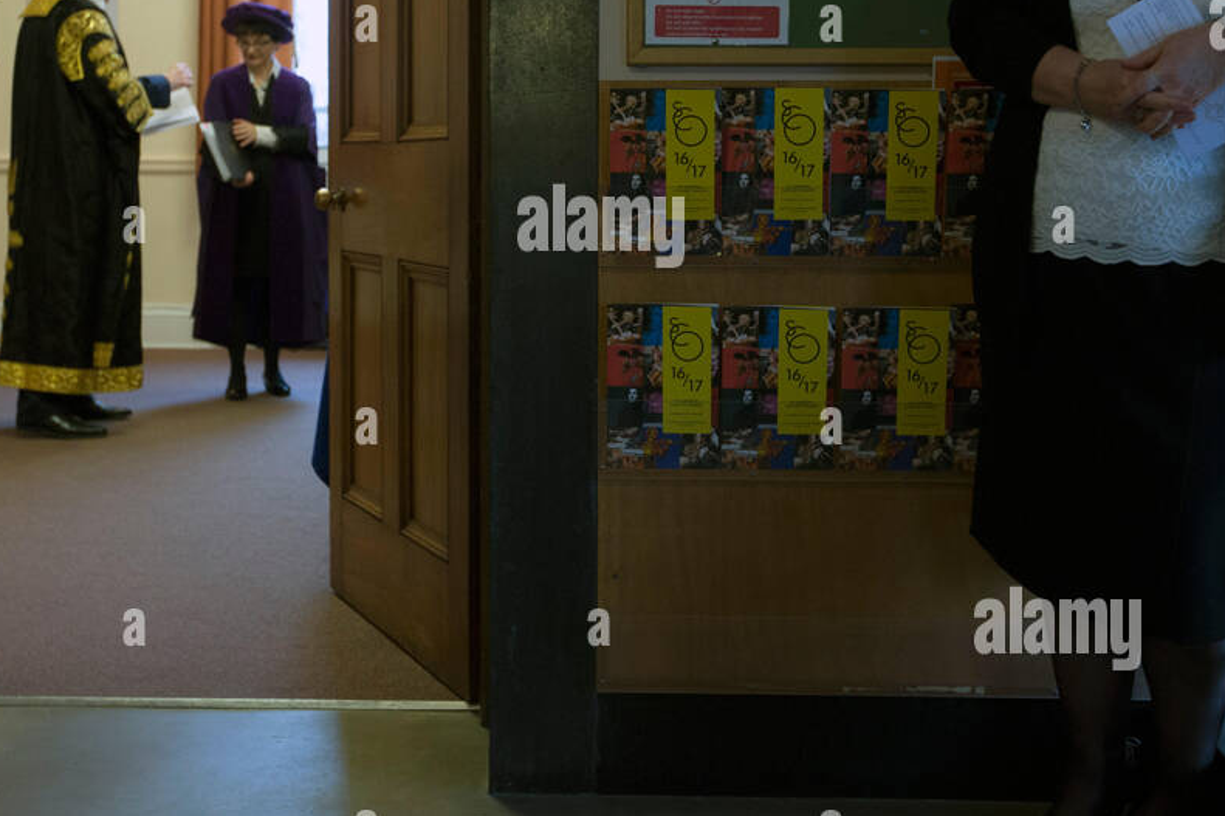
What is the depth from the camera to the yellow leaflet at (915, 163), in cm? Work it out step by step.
Edge pixels: (914, 89), (911, 221)
Actual size across the line of sight ~ 19.7 cm
Size in pixels = sqrt((914 - 911)**2 + (221 - 89)**2) = 132 px
Focal length ~ 1690 px
Distance from the camera = focal length * actual size / size in pixels = 1690 * 19.7 / 132 = 252.2 cm
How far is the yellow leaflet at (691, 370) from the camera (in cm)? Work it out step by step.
Edge pixels: (688, 305), (688, 434)
Actual size across the line of sight ~ 19.5 cm
Size in pixels = 434 - 305 = 129 px
Distance from the camera = focal length * actual size / size in pixels = 1690 * 19.5 / 129 = 255.5 cm
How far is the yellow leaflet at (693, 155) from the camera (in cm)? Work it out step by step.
Edge pixels: (690, 88), (690, 220)
Actual size across the line of sight ~ 19.8 cm
Size in pixels = 220 - 88 = 132 px
Distance from the camera = focal length * actual size / size in pixels = 1690 * 19.8 / 132 = 253.5 cm
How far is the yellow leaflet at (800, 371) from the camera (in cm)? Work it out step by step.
Edge pixels: (804, 308), (801, 435)
Actual size across the line of sight ~ 19.4 cm
Size in pixels = sqrt((804 - 801)**2 + (435 - 308)**2) = 127 px
Distance from the camera = focal length * actual size / size in pixels = 1690 * 19.4 / 127 = 258.2 cm
